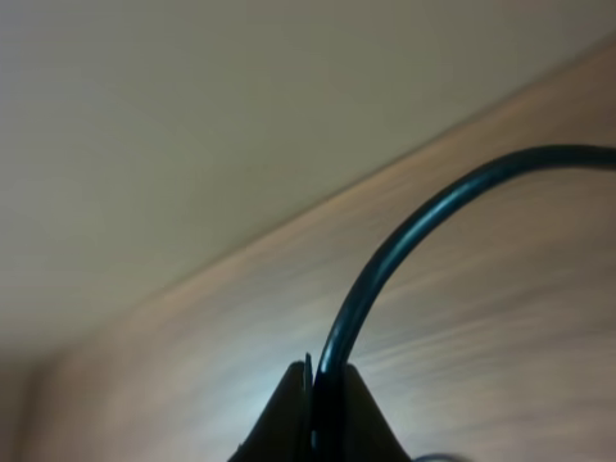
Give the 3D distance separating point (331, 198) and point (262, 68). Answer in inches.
9.3 inches.
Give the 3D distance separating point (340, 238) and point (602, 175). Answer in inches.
12.2 inches.
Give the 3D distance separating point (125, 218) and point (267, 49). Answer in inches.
12.1 inches.
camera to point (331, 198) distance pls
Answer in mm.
606 millimetres.
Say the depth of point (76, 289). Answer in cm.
68.3 centimetres.
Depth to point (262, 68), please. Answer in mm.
417 millimetres.
